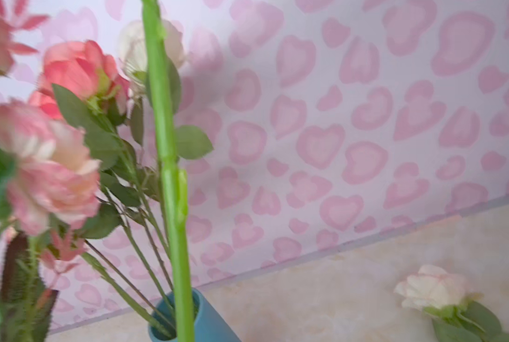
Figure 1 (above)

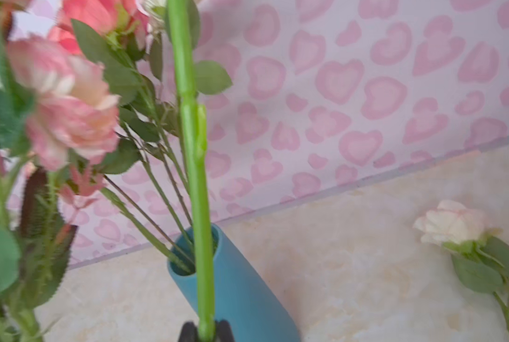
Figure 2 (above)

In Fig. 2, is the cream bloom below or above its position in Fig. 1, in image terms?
above
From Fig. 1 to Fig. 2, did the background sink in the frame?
no
